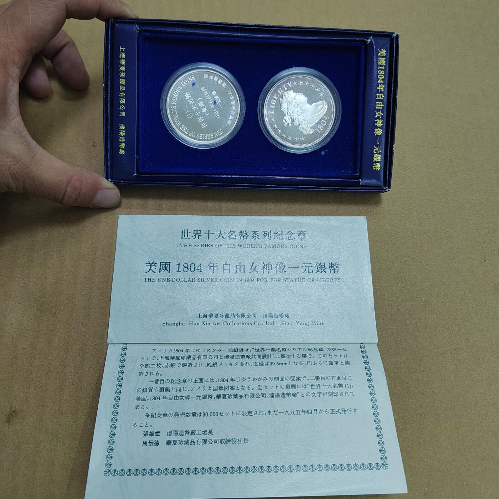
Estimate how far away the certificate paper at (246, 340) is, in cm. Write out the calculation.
Edge pixels: (85, 488), (407, 488)
Real size ≈ 16.5 cm
Size in pixels = 407 − 85 = 322 px
Focal length ≈ 440 px
Distance = focal length × real size / size in pixels = 440 × 16.5 / 322 = 22.5 cm
